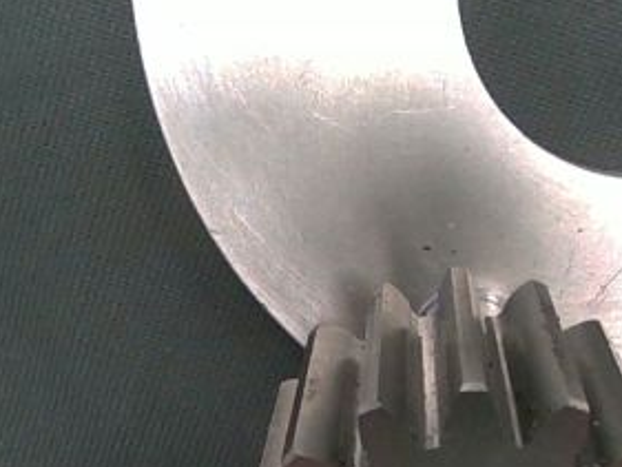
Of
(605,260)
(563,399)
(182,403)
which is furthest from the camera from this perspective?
(182,403)

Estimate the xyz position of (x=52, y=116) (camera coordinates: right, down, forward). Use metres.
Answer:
(-0.038, -0.017, 0.132)

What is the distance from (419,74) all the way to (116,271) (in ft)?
0.18

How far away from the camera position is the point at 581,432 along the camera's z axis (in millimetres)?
68

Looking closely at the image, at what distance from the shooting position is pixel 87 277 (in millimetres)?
136

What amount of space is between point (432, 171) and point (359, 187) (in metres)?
0.01

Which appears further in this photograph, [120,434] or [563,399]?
[120,434]

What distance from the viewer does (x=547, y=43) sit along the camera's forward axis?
4.63 inches

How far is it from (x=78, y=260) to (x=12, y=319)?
1.6 centimetres

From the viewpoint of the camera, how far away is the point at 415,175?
119 millimetres

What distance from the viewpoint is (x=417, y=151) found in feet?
0.39

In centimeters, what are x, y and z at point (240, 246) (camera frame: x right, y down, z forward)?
(-1.0, 0.2, 12.5)

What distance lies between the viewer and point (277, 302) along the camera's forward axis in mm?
126

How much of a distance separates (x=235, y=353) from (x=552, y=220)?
0.170 feet

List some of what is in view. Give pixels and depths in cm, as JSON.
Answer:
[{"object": "plate", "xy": [330, 118], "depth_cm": 11.9}]

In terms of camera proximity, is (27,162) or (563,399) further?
(27,162)

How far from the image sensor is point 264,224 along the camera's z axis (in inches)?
4.87

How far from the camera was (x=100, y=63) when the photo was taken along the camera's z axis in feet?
0.42
